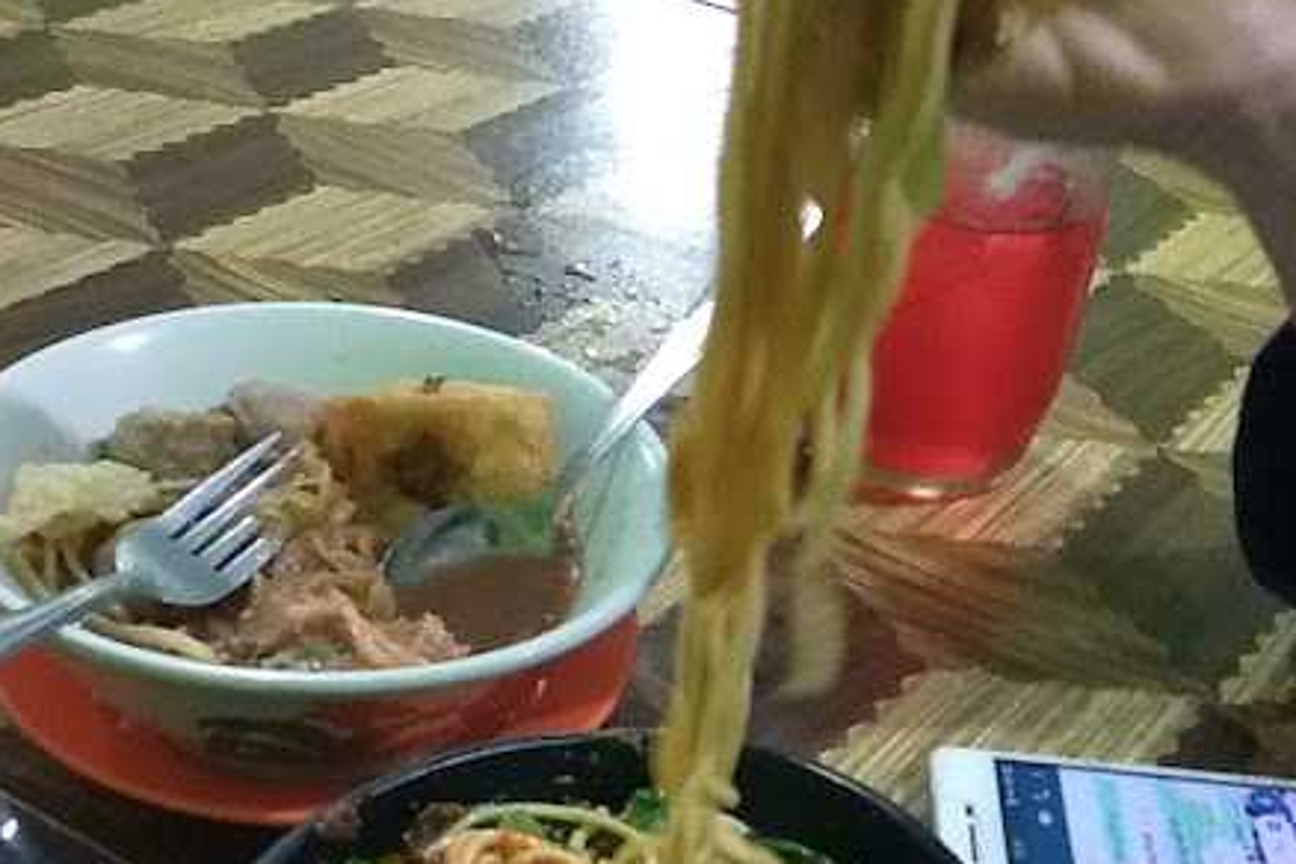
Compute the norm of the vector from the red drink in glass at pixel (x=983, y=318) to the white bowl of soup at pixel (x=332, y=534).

17.4 cm.

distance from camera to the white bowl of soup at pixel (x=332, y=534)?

63.2 cm.

